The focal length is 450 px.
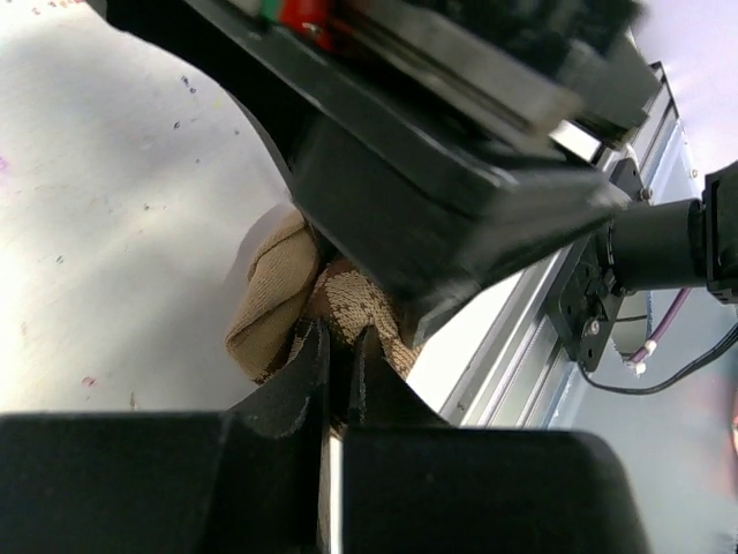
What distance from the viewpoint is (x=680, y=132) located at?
20.79 inches

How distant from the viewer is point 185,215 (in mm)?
154

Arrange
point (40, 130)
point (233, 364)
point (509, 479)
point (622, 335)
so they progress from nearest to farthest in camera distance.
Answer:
point (509, 479)
point (40, 130)
point (233, 364)
point (622, 335)

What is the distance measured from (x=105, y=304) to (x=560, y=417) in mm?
271

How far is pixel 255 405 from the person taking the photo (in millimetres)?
81

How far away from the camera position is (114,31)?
14.3 centimetres

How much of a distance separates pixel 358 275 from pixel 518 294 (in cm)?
16.7

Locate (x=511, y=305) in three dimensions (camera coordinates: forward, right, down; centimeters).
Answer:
(27.4, 8.8, 1.5)

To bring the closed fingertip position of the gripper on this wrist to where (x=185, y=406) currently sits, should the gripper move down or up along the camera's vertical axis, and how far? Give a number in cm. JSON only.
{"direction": "down", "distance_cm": 2.4}

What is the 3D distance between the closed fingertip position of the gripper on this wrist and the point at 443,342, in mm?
96

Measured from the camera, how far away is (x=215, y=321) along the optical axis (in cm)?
15.7

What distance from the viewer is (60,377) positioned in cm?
12.7

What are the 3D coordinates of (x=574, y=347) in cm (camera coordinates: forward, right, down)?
(30.3, 14.0, 4.6)

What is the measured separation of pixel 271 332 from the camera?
0.492 feet

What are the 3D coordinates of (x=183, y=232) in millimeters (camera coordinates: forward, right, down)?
(153, -62, -16)

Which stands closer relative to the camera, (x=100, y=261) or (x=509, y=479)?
(x=509, y=479)

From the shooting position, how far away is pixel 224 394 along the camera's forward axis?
0.515 feet

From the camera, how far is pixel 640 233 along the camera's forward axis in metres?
0.31

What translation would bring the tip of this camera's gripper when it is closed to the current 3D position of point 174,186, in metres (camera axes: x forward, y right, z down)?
(0.003, -0.059, -0.049)

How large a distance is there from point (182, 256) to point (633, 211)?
1.036ft

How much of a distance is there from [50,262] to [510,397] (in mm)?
233

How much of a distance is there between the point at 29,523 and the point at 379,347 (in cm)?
9.3

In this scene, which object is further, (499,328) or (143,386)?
(499,328)

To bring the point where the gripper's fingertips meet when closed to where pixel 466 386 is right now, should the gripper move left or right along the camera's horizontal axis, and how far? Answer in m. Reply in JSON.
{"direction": "right", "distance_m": 0.059}

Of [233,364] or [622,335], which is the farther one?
[622,335]

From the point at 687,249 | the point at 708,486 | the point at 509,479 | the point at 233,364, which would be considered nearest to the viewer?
the point at 509,479

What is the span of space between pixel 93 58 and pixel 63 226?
0.05 meters
